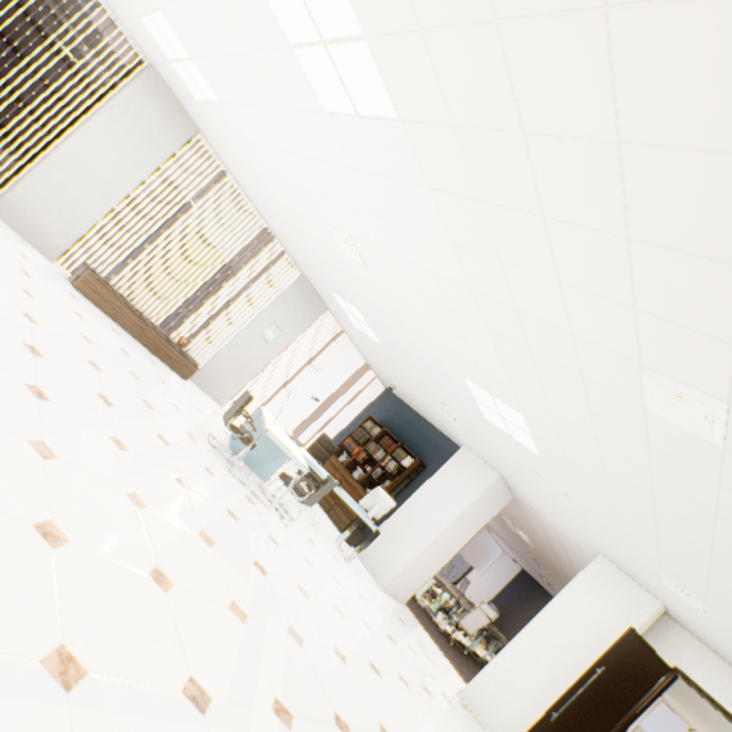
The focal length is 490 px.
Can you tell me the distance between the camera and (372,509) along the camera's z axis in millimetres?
8063

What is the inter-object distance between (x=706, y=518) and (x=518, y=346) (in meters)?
1.96

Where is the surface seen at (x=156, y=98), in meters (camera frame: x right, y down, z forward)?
(-3.02, -3.81, 7.07)

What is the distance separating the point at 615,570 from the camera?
24.0 feet

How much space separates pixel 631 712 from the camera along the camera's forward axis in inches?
257

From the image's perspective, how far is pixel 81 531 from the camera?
248 cm

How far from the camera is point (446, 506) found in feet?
29.8

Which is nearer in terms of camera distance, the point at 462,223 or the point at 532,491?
the point at 462,223

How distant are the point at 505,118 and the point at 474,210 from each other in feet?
2.69

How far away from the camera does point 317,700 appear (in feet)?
10.5

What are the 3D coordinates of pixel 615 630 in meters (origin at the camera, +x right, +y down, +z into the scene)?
(3.46, 3.71, 6.87)

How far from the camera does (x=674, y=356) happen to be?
2835 mm

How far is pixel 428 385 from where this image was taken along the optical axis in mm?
8255

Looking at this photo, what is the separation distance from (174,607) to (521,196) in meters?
3.03

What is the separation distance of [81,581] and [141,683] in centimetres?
55

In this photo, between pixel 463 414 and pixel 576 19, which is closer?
pixel 576 19

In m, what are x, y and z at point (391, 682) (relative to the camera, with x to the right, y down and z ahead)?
(0.26, 3.29, 4.89)

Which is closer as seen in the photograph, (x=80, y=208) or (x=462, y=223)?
(x=462, y=223)

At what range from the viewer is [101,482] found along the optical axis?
3.09 m

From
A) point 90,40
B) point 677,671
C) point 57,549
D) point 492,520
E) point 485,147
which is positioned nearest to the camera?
point 57,549

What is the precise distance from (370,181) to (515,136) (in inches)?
72.5

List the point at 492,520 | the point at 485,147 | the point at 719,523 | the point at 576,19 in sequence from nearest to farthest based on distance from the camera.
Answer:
1. the point at 576,19
2. the point at 485,147
3. the point at 719,523
4. the point at 492,520

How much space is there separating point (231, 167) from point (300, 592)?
6.31 m
